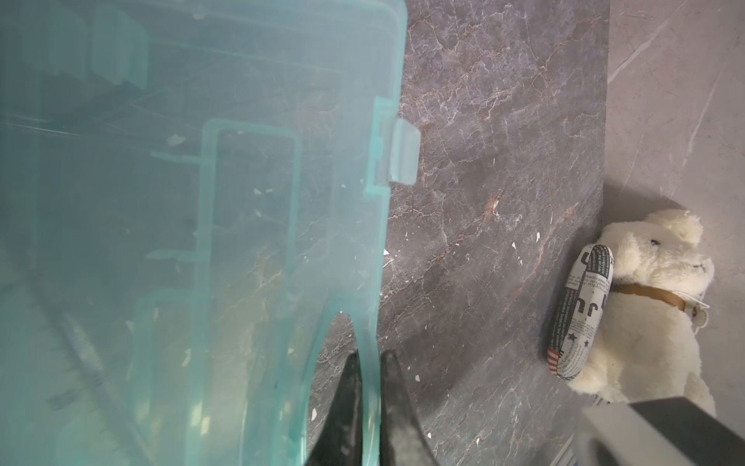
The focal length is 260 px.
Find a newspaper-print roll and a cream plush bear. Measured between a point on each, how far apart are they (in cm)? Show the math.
Newspaper-print roll: pixel (591, 275), depth ≈ 30.5 cm
Cream plush bear: pixel (645, 358), depth ≈ 29.6 cm
Offset across the image ≈ 10.2 cm
Depth offset = 30.5 − 29.6 = 0.9 cm
Straight-line distance = √(offset across the image² + depth offset²) = √(10.2² + 0.9²) = 10.2 cm
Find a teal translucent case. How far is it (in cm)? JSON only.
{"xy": [208, 141], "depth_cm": 11.1}
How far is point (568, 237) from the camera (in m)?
0.325
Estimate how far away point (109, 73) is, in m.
0.092
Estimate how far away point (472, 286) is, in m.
0.229
